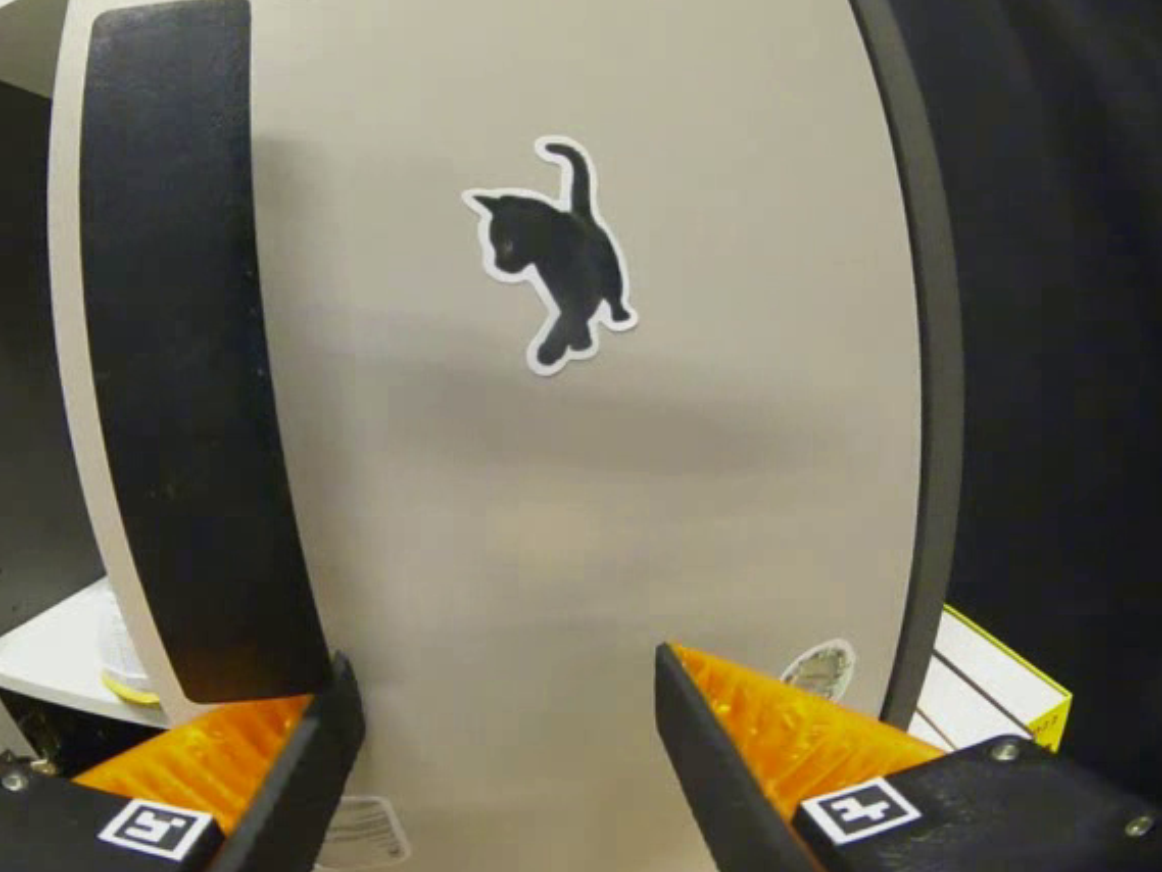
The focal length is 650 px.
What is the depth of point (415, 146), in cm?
14.4
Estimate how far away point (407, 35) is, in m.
0.142
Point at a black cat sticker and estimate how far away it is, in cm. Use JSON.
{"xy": [544, 241], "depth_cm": 15.0}
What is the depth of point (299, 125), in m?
0.140
